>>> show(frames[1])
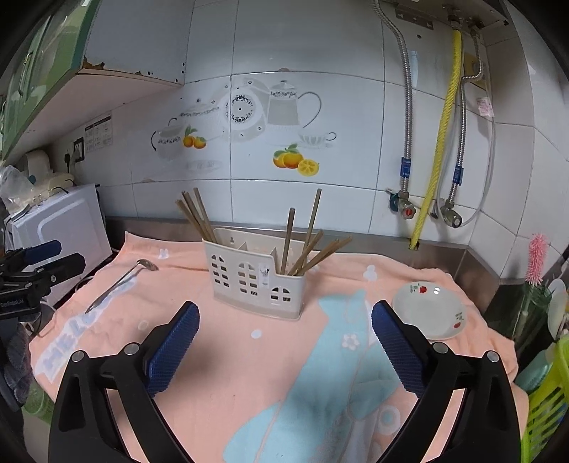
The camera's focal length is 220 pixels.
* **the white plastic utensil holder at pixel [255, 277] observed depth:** 38 cm
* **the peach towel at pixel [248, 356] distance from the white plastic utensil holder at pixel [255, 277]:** 14 cm
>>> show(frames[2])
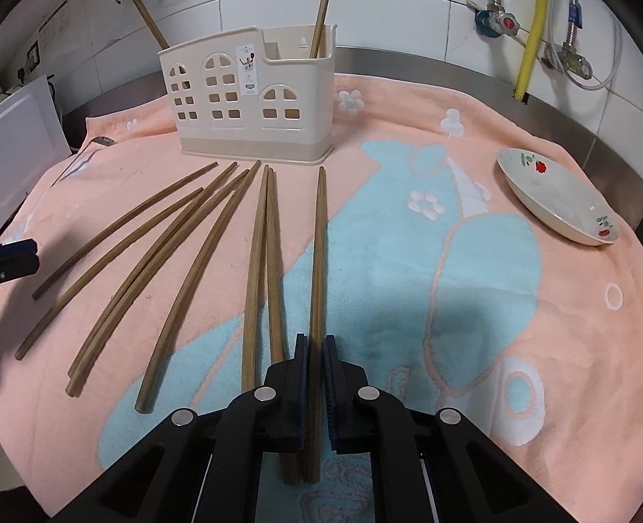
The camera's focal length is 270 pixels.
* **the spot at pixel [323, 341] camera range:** 12 cm
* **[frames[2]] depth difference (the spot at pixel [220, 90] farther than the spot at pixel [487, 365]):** 9 cm
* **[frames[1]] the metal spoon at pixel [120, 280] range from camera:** 44 cm
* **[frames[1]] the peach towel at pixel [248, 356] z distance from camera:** 33 cm
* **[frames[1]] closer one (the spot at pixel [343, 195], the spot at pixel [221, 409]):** the spot at pixel [221, 409]
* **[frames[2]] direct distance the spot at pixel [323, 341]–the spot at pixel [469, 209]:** 18 cm
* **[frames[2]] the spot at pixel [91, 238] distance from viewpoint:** 19 cm
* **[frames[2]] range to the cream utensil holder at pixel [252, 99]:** 21 cm
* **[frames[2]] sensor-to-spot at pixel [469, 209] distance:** 21 cm
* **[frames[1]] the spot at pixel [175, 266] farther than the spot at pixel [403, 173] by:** 14 cm
